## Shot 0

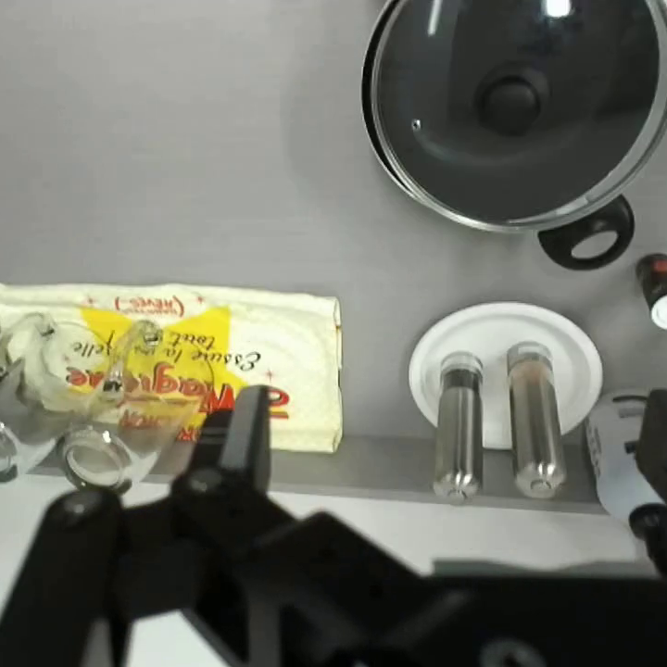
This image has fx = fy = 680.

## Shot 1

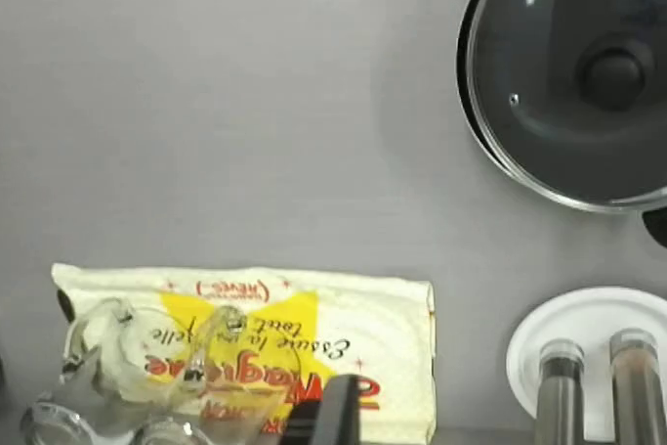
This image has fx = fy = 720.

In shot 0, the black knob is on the right.
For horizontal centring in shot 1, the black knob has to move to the left.
